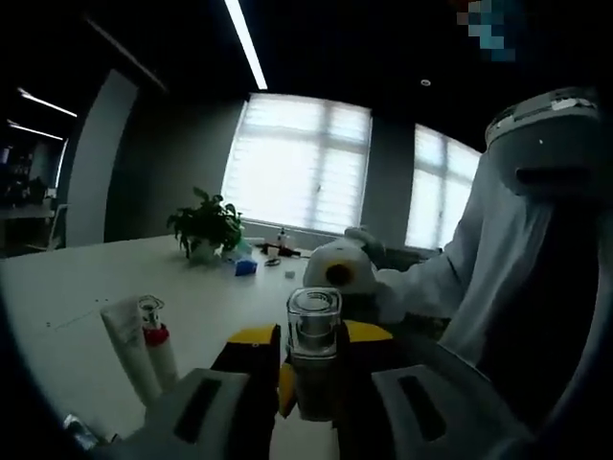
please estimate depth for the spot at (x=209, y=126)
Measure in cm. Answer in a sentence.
From where the picture was taken, the spot at (x=209, y=126) is about 232 cm away.
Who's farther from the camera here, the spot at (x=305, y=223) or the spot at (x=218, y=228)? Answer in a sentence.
Of the spot at (x=305, y=223) and the spot at (x=218, y=228), the camera is farther from the spot at (x=305, y=223).
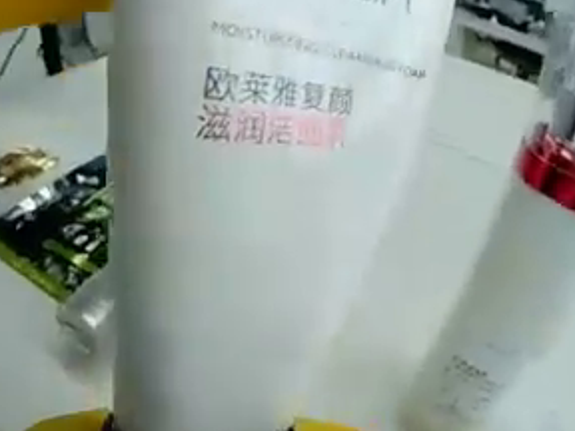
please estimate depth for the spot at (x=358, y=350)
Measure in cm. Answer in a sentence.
From where the picture was taken, the spot at (x=358, y=350) is about 20 cm away.
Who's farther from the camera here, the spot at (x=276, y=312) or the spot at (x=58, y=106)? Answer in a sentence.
Of the spot at (x=276, y=312) and the spot at (x=58, y=106), the camera is farther from the spot at (x=58, y=106).
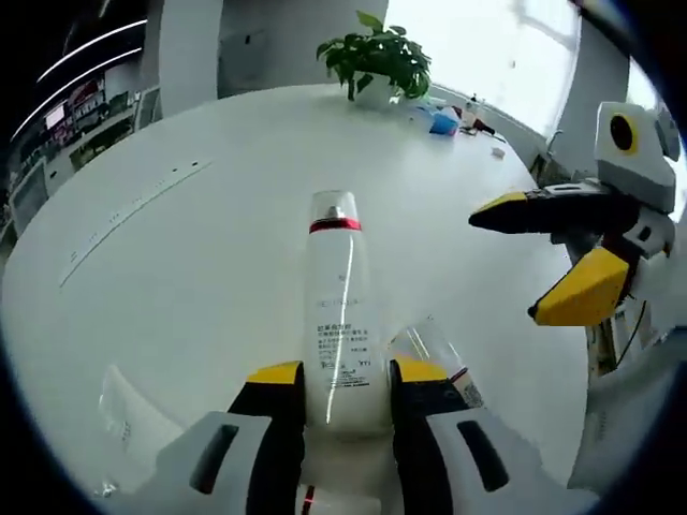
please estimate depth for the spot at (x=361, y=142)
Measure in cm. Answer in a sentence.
From where the picture was taken, the spot at (x=361, y=142) is about 37 cm away.
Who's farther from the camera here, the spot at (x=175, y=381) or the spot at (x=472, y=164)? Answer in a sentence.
Of the spot at (x=175, y=381) and the spot at (x=472, y=164), the camera is farther from the spot at (x=472, y=164).
